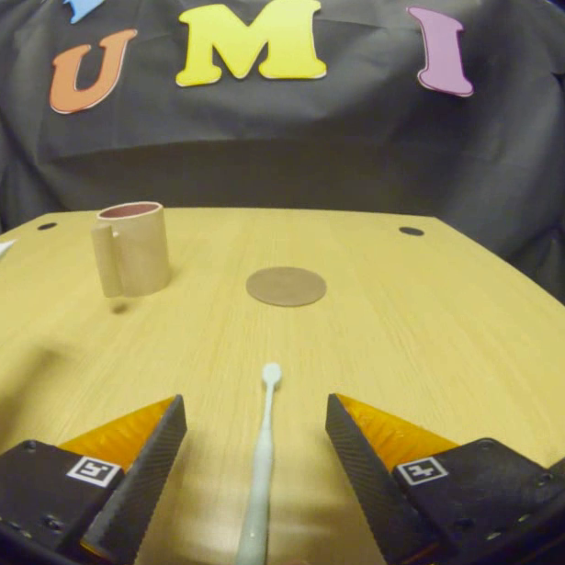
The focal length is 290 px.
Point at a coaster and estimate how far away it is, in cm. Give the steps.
Pixel: (287, 287)
Edge pixels: (246, 287), (325, 287)
Size in the image = 325 - 246 = 79 px
Actual size ~ 8.6 cm
Depth = focal length * actual size / size in the image = 290 * 8.6 / 79 = 31.6 cm
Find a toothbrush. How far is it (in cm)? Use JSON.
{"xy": [262, 466], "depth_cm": 12.2}
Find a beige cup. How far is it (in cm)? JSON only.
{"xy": [131, 225], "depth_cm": 26.8}
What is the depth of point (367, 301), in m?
0.28
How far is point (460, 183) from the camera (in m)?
0.54
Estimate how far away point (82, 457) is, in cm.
6.6
